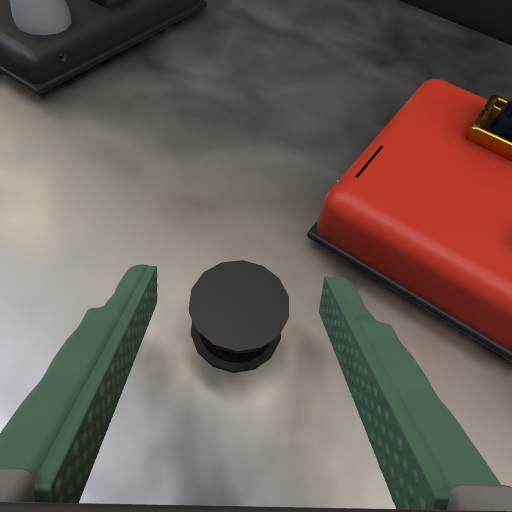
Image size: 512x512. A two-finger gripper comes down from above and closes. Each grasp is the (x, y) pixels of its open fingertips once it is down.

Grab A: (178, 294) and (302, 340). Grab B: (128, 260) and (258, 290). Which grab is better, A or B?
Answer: A

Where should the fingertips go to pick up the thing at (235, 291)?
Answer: [[165, 313], [307, 332]]

